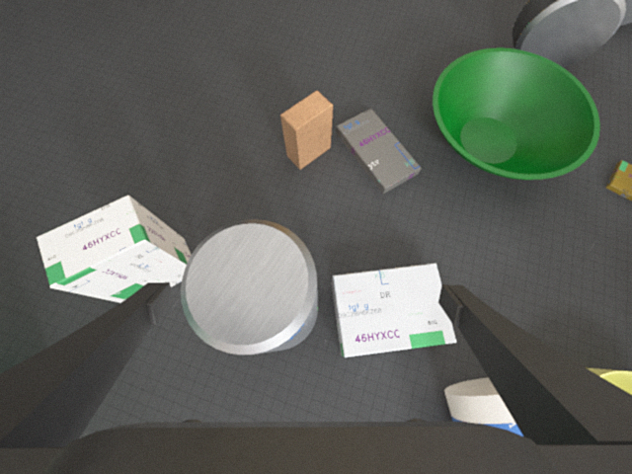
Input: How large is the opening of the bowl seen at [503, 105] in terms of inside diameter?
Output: 133 mm
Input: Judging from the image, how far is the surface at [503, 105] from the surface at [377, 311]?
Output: 254 mm
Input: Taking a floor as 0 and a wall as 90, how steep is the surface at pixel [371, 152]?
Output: 0 deg
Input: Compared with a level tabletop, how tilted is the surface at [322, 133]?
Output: 90 deg
